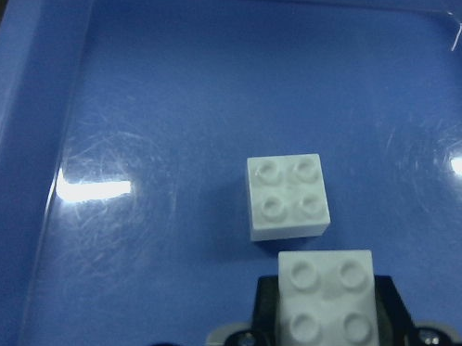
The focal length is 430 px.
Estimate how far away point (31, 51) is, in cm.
18.6
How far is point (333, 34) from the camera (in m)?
0.251
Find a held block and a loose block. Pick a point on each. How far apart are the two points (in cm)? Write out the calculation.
Held block: at (326, 301), depth ≈ 14.0 cm
Loose block: at (288, 196), depth ≈ 18.0 cm
Difference across the image ≈ 3.2 cm
Depth difference = 18.0 - 14.0 = 4.0 cm
Distance = √(difference across the image² + depth difference²) = √(3.2² + 4.0²) = 5.1 cm
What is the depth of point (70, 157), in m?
0.194
